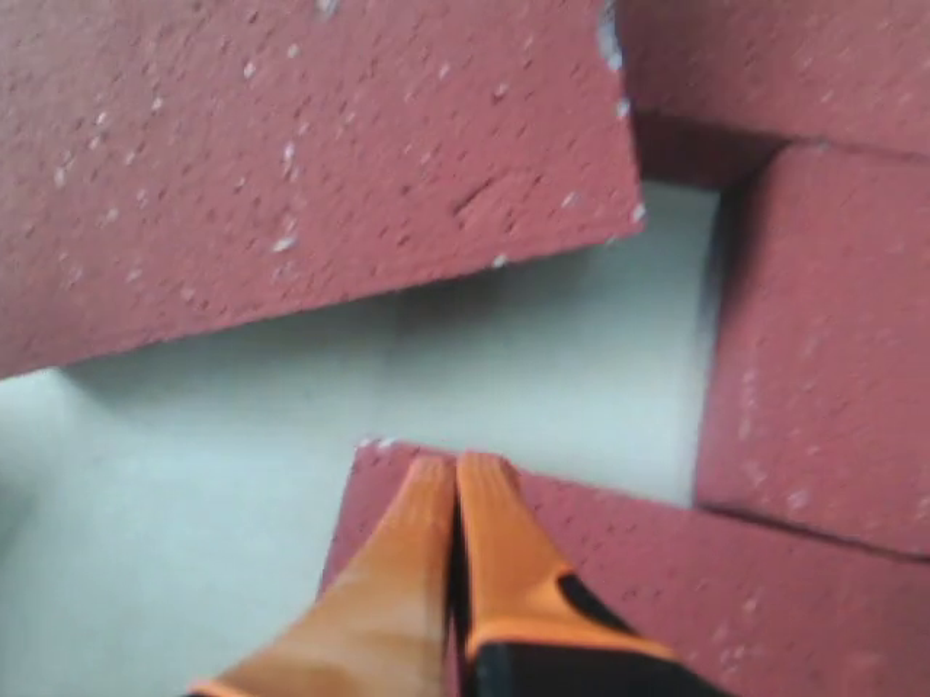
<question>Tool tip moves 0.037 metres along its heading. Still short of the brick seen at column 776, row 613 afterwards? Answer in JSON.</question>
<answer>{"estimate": true}</answer>
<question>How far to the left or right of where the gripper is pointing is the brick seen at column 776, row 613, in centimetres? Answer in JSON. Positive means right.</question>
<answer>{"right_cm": 9.1}</answer>
